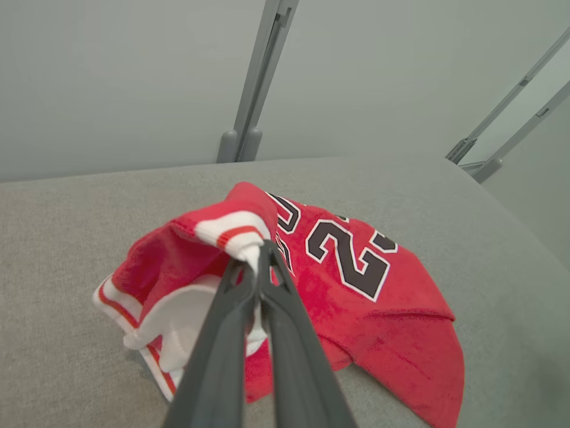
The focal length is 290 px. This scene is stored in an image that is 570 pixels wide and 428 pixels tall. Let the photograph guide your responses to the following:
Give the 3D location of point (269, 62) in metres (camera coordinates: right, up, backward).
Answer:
(-0.032, 0.303, -0.578)

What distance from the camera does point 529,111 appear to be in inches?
41.25

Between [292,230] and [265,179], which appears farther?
[265,179]

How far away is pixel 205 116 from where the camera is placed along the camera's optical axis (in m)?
0.598

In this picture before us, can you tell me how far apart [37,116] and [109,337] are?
43.4 cm

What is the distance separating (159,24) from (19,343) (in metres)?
0.451

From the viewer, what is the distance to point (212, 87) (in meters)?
0.553

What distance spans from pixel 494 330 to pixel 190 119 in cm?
60.1

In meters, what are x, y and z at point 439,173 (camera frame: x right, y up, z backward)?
(0.335, 0.087, -0.663)

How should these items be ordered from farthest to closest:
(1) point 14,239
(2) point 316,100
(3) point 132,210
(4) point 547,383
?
(2) point 316,100 > (4) point 547,383 > (3) point 132,210 > (1) point 14,239

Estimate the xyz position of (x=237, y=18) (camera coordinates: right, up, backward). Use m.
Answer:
(-0.079, 0.329, -0.476)

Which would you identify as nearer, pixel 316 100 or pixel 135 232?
pixel 135 232

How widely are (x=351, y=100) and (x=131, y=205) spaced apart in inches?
25.42

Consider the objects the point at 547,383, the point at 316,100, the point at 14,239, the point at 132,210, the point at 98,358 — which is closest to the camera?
the point at 98,358

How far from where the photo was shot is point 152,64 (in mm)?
465

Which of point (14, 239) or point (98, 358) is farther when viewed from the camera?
point (14, 239)

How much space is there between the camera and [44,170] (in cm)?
51.1

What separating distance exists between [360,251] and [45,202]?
31.7 cm

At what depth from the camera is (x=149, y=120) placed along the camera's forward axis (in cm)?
54.0

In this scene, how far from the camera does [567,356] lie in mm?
401

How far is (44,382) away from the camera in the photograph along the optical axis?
18.1 cm

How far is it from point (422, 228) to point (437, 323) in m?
0.221

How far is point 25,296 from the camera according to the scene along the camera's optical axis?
20.9 cm
